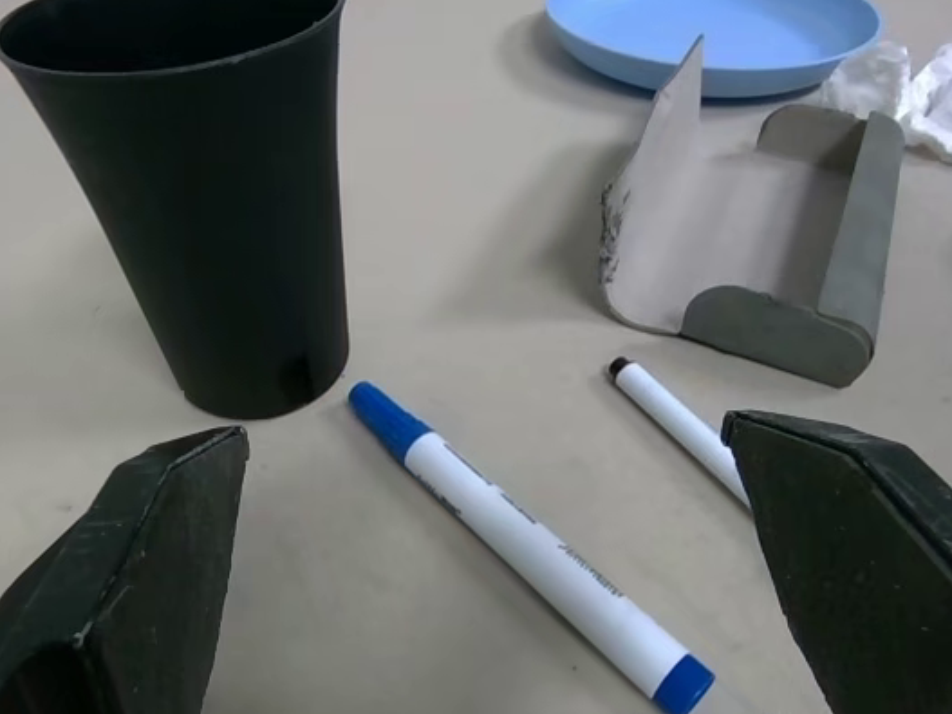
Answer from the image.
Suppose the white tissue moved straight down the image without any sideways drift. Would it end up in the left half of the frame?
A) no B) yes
A
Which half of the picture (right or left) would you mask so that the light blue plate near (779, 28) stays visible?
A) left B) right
A
